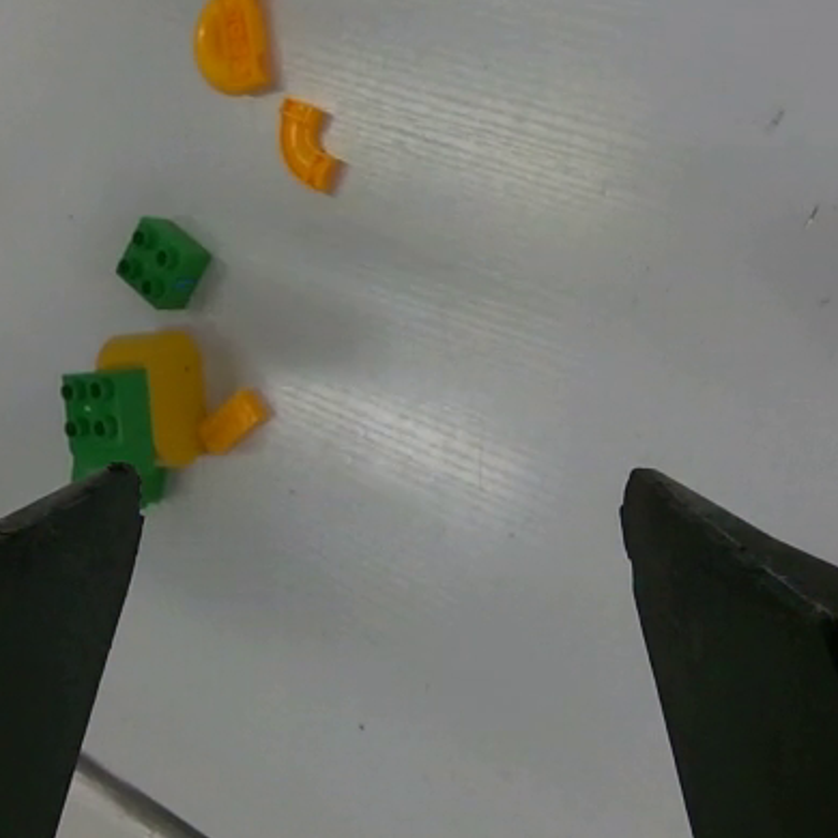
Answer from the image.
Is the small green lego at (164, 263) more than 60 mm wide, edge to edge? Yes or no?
no
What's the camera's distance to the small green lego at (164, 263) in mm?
381 mm
